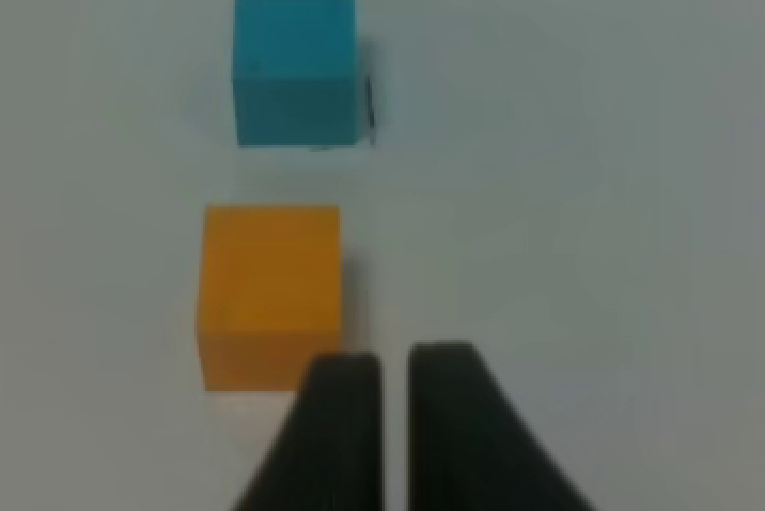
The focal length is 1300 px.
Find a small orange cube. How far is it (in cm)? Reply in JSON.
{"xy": [272, 255], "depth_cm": 37.3}
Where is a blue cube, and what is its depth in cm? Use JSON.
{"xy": [295, 78], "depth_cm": 41.4}
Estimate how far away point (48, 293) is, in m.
0.41
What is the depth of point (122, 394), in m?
0.39
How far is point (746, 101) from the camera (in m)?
0.46
